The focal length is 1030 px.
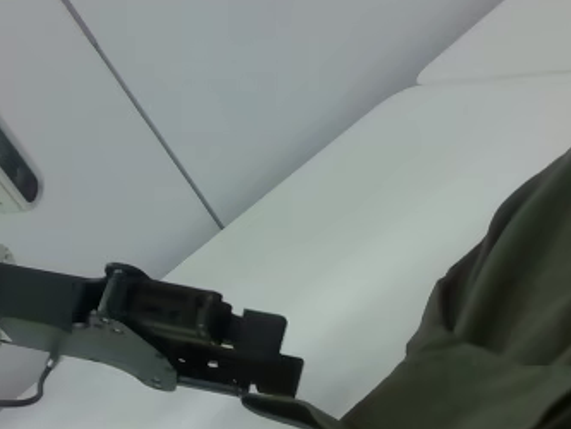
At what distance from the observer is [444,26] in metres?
0.95

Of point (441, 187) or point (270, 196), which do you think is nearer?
point (441, 187)

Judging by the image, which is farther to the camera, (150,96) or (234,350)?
(150,96)

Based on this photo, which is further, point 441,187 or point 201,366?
point 441,187

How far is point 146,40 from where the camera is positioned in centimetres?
83.4

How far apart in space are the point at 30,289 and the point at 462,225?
10.25 inches

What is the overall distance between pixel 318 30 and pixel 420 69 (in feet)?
0.34

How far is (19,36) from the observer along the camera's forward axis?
790 mm

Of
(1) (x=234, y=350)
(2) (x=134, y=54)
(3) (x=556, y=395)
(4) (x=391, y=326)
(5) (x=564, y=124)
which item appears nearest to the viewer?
(3) (x=556, y=395)

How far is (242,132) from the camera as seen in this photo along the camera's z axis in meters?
0.88

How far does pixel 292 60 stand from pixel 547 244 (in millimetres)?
418

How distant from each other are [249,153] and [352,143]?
9.3cm

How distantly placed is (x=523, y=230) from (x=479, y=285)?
4.7 cm

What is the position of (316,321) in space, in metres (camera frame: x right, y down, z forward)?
(0.018, 0.062, 0.604)

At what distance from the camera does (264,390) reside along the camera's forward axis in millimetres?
463

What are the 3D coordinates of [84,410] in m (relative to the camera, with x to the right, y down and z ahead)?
(-0.135, 0.132, 0.689)

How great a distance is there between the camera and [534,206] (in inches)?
21.42

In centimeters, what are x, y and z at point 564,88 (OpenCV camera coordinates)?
(17.7, -8.0, 68.8)

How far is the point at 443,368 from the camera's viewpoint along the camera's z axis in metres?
0.45

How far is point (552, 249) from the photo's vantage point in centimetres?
50.9

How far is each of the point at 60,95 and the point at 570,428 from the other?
53.2cm

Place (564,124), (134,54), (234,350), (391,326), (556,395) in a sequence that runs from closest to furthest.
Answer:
(556,395) → (234,350) → (391,326) → (564,124) → (134,54)

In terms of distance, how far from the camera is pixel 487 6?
964mm
